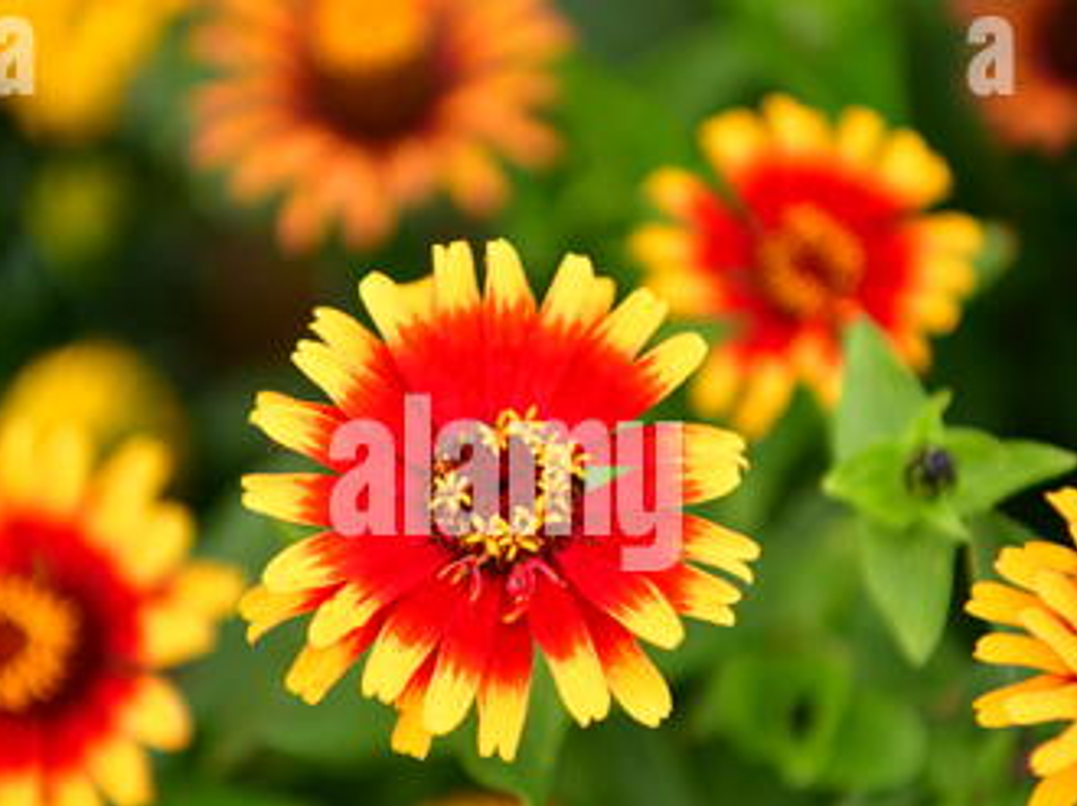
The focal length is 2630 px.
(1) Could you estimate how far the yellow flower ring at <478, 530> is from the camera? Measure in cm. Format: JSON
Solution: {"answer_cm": 27}
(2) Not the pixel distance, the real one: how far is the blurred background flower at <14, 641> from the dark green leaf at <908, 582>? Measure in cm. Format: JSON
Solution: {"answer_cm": 11}
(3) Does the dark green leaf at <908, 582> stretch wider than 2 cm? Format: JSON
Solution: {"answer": false}
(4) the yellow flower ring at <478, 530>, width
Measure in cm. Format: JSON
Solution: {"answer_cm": 5}
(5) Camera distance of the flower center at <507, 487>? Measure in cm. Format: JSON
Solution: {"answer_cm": 27}
